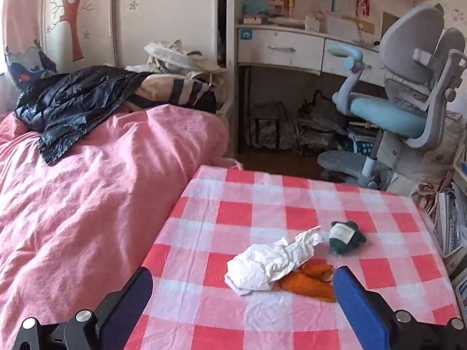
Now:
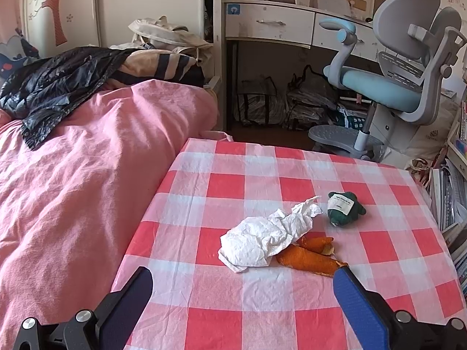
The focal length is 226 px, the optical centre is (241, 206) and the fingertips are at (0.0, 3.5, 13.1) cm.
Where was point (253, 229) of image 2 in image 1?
[258, 256]
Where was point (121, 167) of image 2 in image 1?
[135, 190]
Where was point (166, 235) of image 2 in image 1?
[177, 257]
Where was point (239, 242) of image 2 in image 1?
[244, 267]
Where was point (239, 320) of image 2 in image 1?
[241, 338]
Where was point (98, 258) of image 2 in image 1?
[112, 275]
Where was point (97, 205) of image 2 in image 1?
[113, 226]
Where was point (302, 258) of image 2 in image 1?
[303, 284]
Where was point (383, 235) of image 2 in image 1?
[383, 262]
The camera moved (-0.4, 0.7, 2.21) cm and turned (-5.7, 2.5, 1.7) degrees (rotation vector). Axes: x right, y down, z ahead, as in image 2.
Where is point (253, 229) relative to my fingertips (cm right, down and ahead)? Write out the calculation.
Match in image 1: (258, 256)
Lens distortion: small
Corrected for the turn = (258, 256) rotated by (5.7, -2.5, -1.7) degrees = (249, 232)
Parallax in x = 249 - 253 = -4 px, too small to triangulate
Depth by eye ≈ 26.2 cm
Right of the camera = (x - centre x) × depth / focal length = (253 - 241) × 26.2 / 226 = 1.4 cm
Down from the camera = (y - centre y) × depth / focal length = (229 - 206) × 26.2 / 226 = 2.7 cm
Offset = (right, down, depth) - fingertips = (1.4, 2.7, 26.2) - (0.0, 3.5, 13.1) = (1.4, -0.8, 13.1) cm
Between the fingers? no
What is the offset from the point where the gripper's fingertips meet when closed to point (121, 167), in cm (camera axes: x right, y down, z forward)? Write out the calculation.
Match in image 1: (135, 190)
Lens distortion: too large to triangulate
Depth by eye ≈ 29.9 cm
Right of the camera ≈ -17.9 cm
Down from the camera ≈ -5.8 cm
Offset = (right, down, depth) - fingertips = (-17.9, -5.8, 29.9) - (0.0, 3.5, 13.1) = (-17.9, -9.3, 16.8) cm
Between the fingers? no
